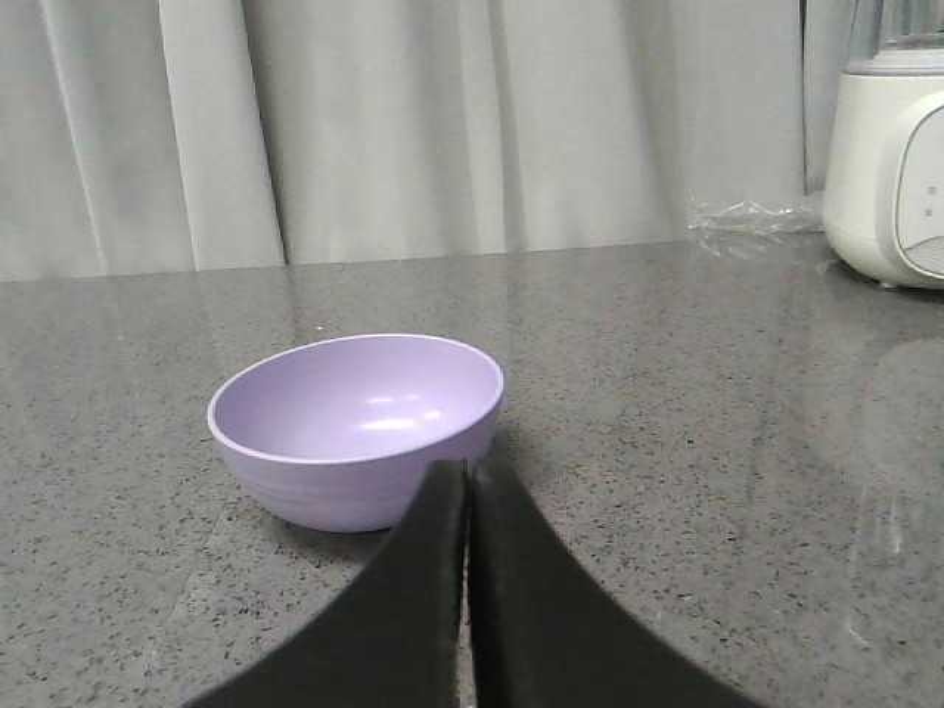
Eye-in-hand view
left/right shift for the lavender bowl @ <332, 427> (cm): left: 7.0
the lavender bowl @ <332, 427> depth along approach from the jaw tips (cm): 23.9
